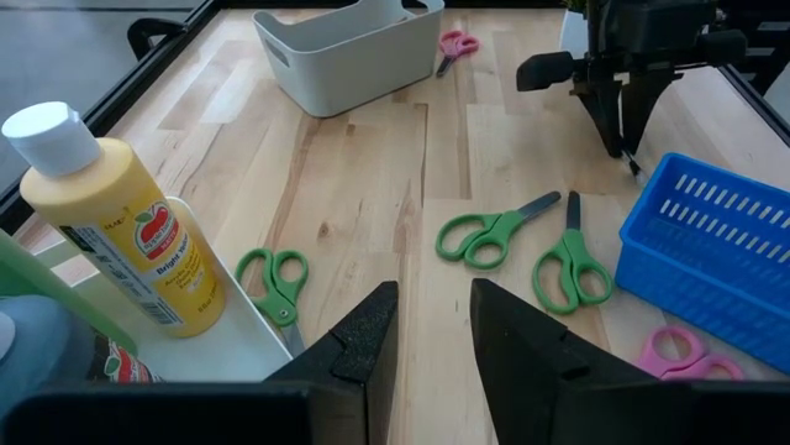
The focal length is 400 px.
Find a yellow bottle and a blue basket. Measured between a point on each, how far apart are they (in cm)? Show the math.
Yellow bottle: pixel (89, 187), depth ≈ 17.9 cm
Blue basket: pixel (706, 229), depth ≈ 31.5 cm
Offset in the image plane ≈ 38.6 cm
Depth offset = 31.5 - 17.9 = 13.6 cm
Total distance = √(offset in the image plane² + depth offset²) = √(38.6² + 13.6²) = 40.9 cm
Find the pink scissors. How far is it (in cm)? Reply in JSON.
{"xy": [695, 365], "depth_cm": 25.4}
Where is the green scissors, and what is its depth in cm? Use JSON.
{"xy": [569, 251], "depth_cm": 31.3}
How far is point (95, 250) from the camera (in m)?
0.196
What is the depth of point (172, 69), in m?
0.538
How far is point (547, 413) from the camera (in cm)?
6.3
